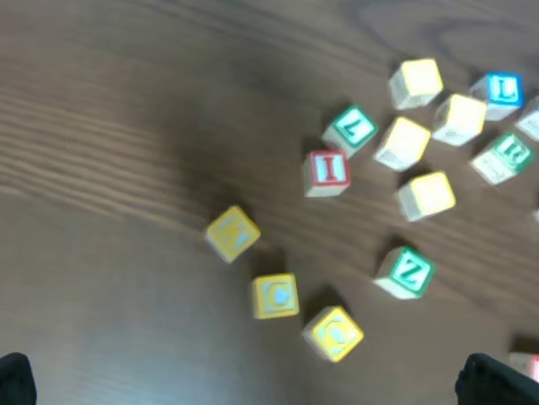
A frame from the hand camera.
lateral move to align with the yellow cube @ x=231, y=233:
Left 0.008 metres.
range to the yellow block @ x=276, y=296 from gripper tips:
0.236 metres.
end effector to the yellow cube @ x=231, y=233 axial:
0.227 metres.
